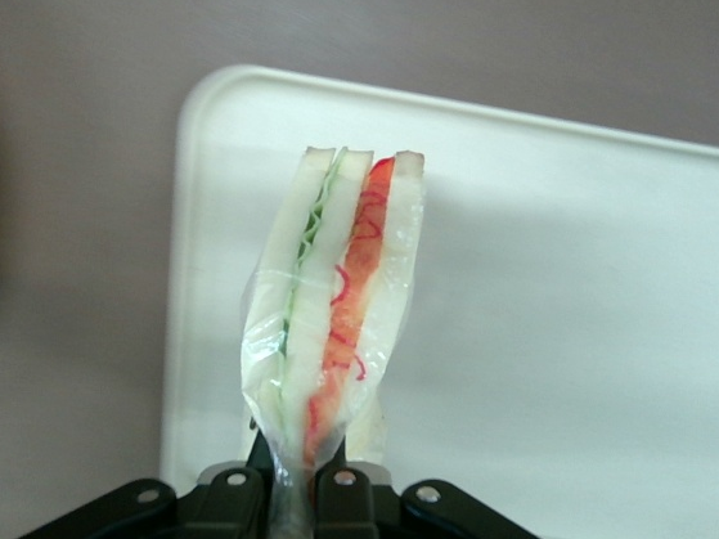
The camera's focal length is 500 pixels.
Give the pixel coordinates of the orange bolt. This image doesn't seem to have an orange bolt in it.
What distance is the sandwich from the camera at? 13.4 cm
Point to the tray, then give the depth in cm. (571, 286), 27.1 cm
